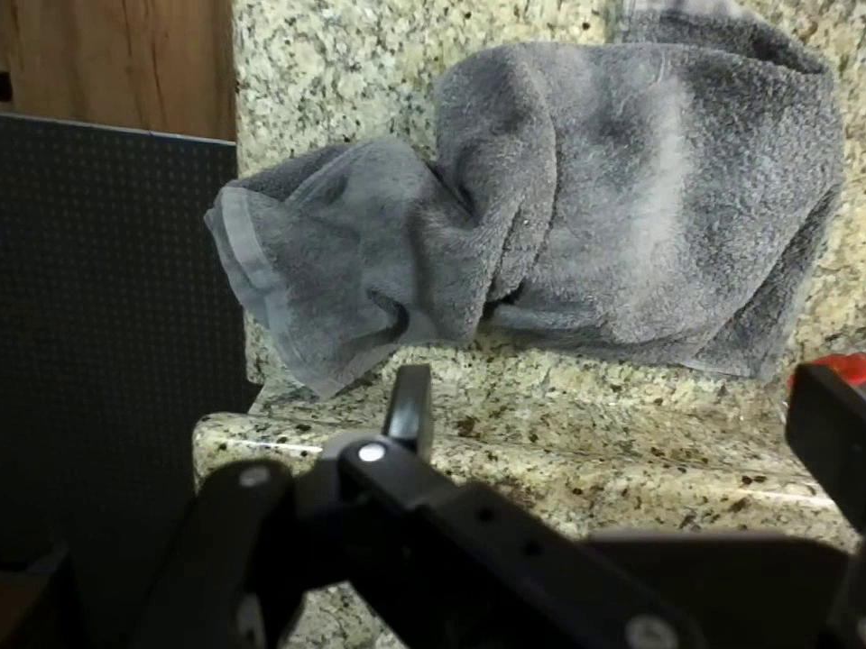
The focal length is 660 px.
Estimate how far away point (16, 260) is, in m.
1.46
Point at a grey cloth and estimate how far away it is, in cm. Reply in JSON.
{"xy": [613, 198], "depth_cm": 39.8}
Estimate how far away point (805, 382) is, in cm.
15.4
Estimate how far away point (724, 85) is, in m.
0.43
